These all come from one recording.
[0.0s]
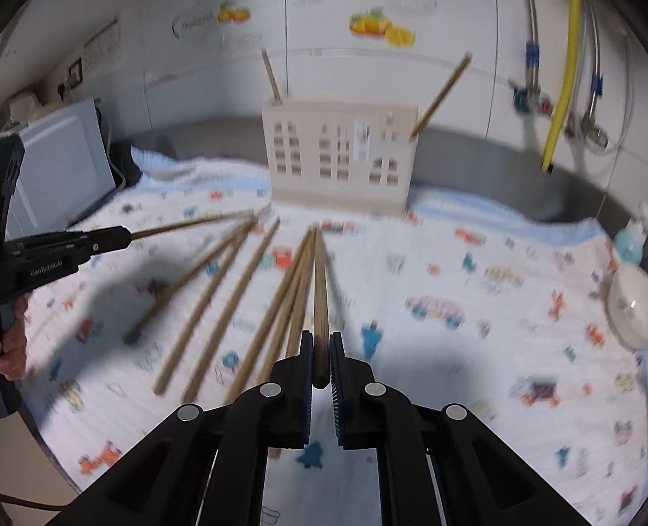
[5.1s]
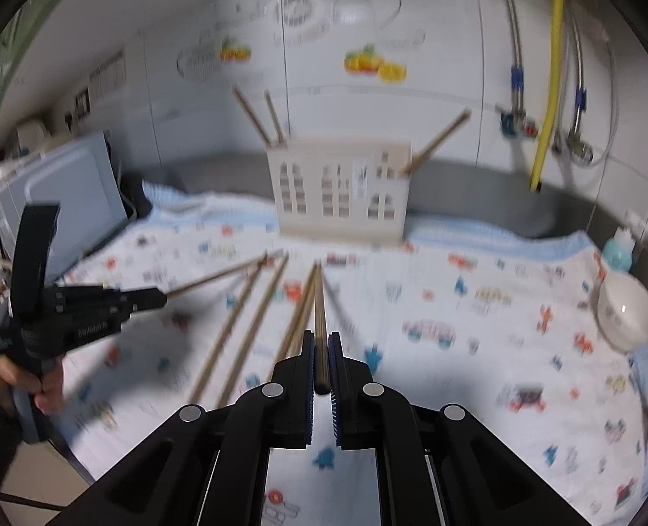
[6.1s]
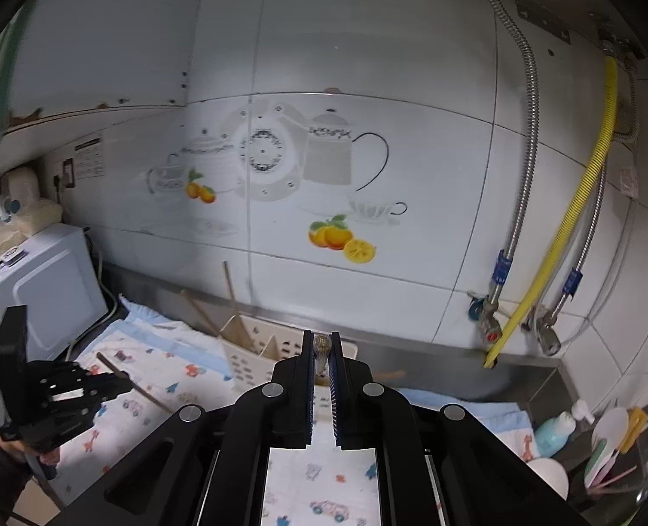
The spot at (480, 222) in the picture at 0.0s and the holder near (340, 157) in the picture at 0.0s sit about 22.4 cm from each other.
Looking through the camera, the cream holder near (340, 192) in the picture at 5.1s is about 33.9 cm away.
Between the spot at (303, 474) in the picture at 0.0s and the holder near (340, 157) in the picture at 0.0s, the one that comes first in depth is the spot at (303, 474) in the picture at 0.0s.
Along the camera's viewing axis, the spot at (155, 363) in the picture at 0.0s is 17.1 cm out.
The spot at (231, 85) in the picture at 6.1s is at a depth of 30.9 cm.
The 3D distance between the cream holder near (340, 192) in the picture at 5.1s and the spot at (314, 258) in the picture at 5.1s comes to 9.6 cm.
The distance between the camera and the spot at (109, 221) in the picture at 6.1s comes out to 48.6 cm.
